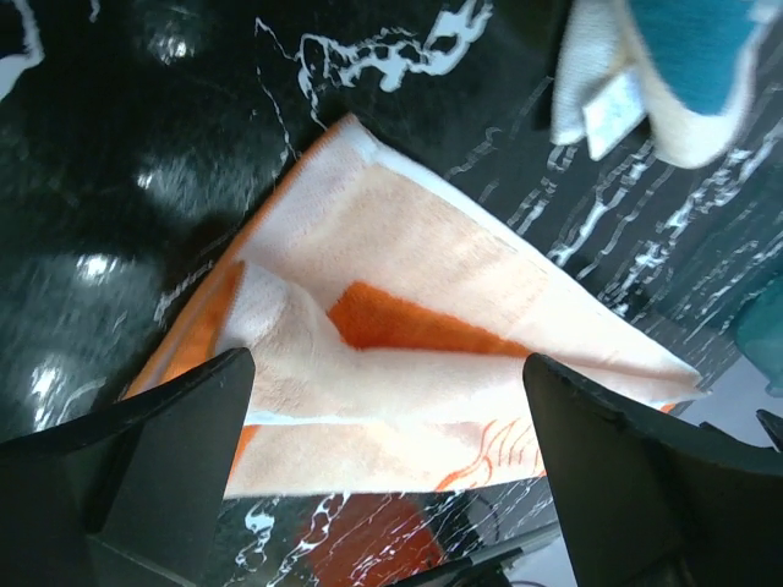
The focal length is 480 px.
In this shot, the vertical image direction of the towel near (389, 308) with respect to the paper tag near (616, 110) is down.
The sideways direction that takes the gripper toward the paper tag is right.
To reach the towel near (389, 308), the paper tag would have to move horizontally in the image, toward the left.
